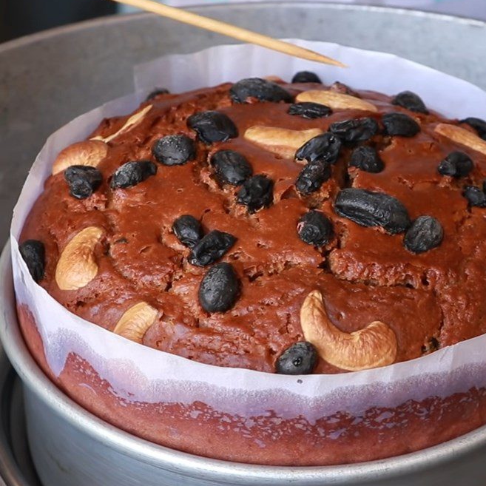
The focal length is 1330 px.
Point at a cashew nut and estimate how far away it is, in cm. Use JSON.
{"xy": [345, 342], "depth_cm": 40.5}
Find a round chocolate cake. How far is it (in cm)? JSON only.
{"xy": [294, 231], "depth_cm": 43.0}
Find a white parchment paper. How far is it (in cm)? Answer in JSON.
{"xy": [303, 391], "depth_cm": 39.6}
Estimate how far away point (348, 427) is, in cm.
40.4
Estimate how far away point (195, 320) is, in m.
0.41
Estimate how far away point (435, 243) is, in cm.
42.9
